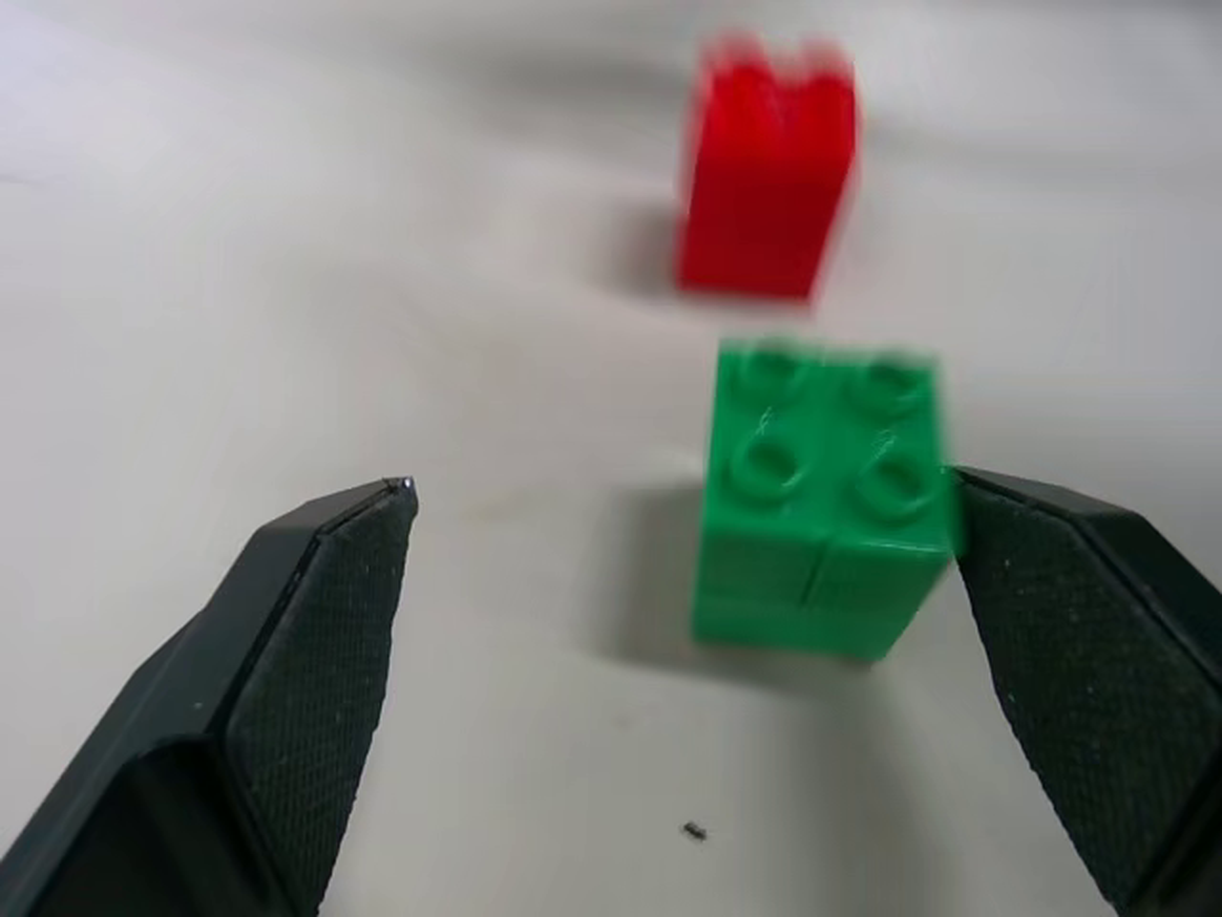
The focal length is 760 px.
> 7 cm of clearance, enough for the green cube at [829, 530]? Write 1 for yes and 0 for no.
1
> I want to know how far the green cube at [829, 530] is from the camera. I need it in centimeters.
10 cm.
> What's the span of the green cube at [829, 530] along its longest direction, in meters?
0.05 m.
